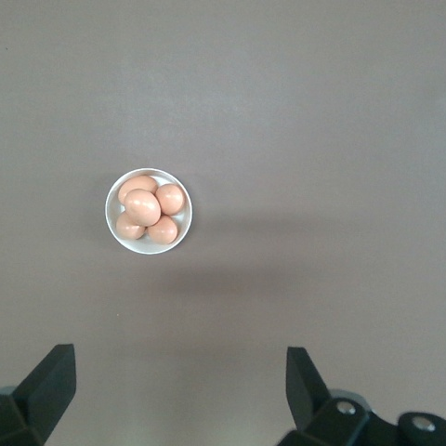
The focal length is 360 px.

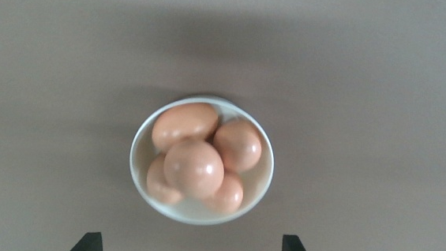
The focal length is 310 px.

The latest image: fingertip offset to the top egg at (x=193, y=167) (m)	0.005 left, 0.025 up, 0.066 forward
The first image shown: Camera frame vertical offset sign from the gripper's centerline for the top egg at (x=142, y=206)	up
